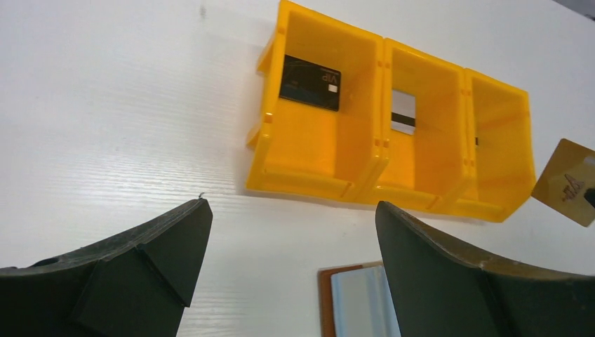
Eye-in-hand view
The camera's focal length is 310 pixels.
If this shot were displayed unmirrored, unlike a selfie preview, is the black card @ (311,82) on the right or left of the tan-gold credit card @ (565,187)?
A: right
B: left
B
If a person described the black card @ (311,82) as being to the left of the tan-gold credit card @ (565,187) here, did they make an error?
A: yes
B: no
B
